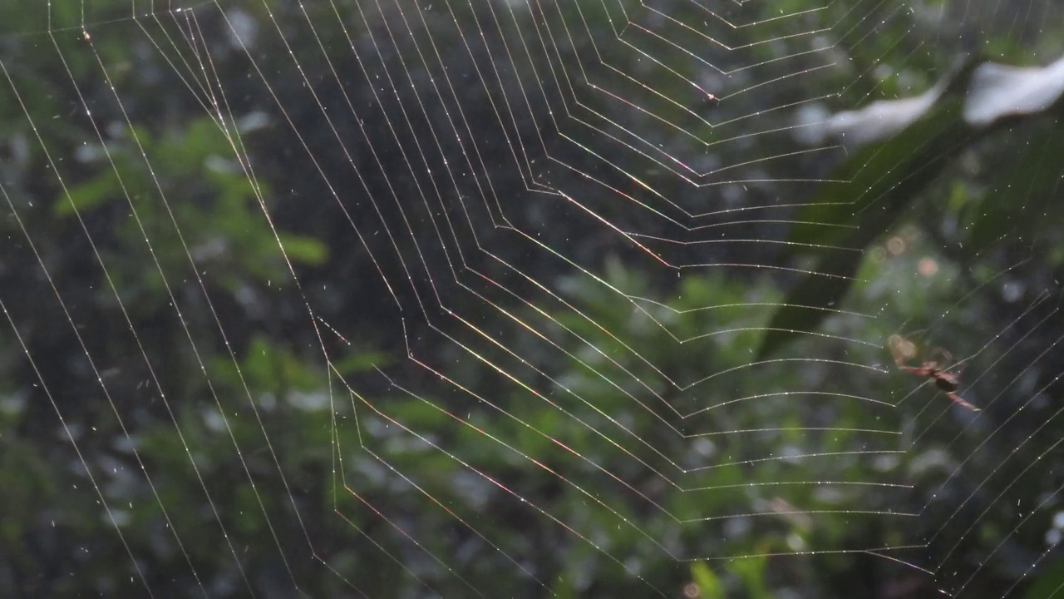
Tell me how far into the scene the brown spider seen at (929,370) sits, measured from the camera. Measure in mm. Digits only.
281
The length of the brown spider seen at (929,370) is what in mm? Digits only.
24
